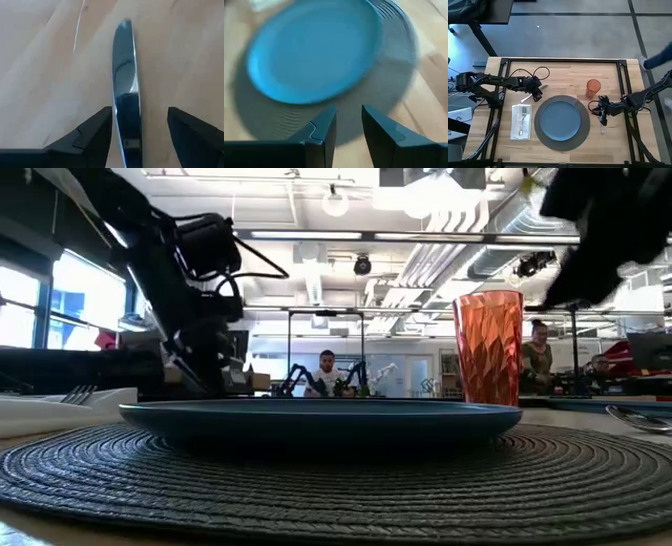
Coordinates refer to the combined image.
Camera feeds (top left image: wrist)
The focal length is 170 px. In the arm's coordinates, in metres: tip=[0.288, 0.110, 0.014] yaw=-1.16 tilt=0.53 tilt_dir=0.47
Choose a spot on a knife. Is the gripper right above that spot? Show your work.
Knife: pixel (127, 102)
Spot straight below the gripper: (138, 115)
Gap right in the image ≈ -0.008 m
Gap up in the image ≈ 0.009 m
Image right, in the arm's axes = (cos(yaw), sin(yaw)) = (cos(-1.16), sin(-1.16)) = (0.399, -0.917)
Image up, in the arm's axes = (-sin(yaw), cos(yaw)) = (0.917, 0.399)
Move = gap right × image right + gap up × image up = -0.008 × (0.399, -0.917) + 0.009 × (0.917, 0.399) = (0.005, 0.011) m
Target = tip + move = (0.288, 0.110) + (0.005, 0.011) = (0.293, 0.121) m
Distance to move = √(0.005² + 0.011²) = 0.012 m
Lined up (within 0.02 m)? 0.012 < 0.02, so yes
